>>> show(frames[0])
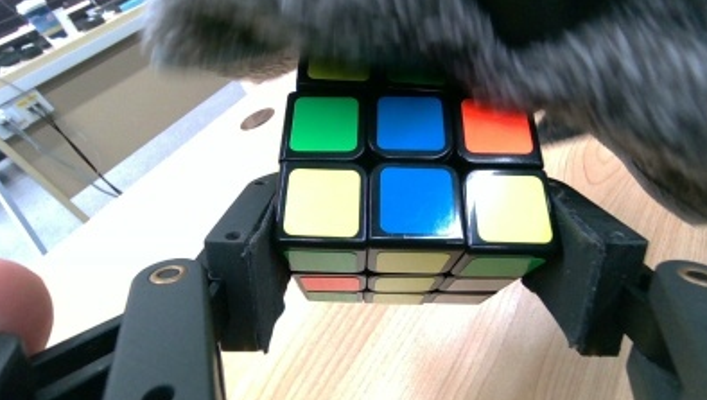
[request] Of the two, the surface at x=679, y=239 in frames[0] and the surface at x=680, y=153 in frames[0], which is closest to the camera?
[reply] The surface at x=680, y=153 in frames[0].
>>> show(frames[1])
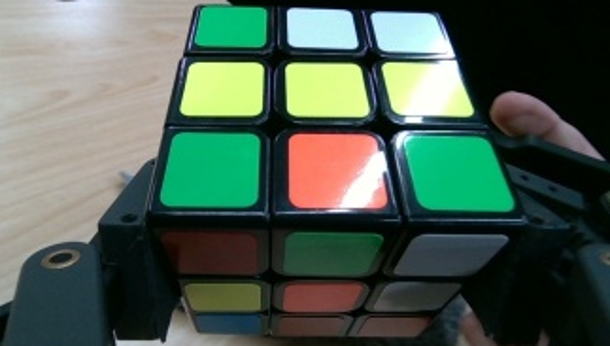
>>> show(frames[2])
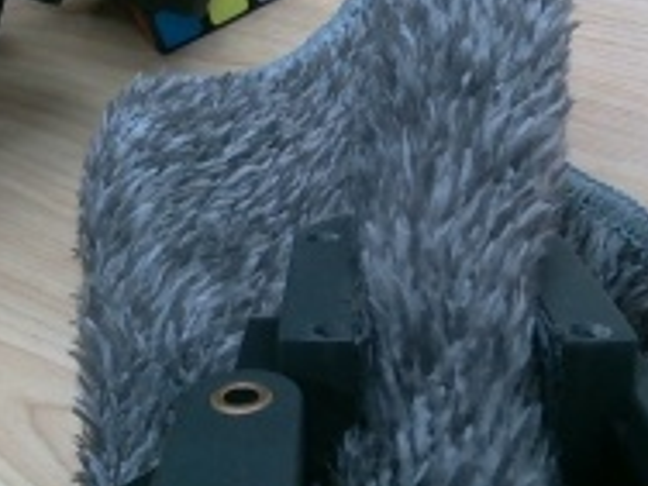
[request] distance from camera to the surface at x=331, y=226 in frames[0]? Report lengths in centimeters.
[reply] 8.1 cm.
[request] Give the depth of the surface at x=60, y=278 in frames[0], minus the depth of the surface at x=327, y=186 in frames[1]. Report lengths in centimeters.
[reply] 31.8 cm.
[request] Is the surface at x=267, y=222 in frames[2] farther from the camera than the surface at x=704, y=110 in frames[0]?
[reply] Yes.
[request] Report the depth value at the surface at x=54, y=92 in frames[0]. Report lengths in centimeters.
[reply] 126.2 cm.
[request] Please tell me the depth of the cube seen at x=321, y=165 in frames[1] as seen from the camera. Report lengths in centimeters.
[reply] 6.7 cm.
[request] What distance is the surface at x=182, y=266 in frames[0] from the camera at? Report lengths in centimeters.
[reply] 7.4 cm.
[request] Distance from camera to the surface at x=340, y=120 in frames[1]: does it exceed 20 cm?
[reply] No.
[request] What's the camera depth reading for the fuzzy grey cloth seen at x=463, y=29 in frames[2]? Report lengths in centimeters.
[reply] 9.2 cm.
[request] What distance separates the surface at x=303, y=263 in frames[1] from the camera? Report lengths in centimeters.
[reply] 7.1 cm.
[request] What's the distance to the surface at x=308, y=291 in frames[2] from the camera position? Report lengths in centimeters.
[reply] 8.5 cm.
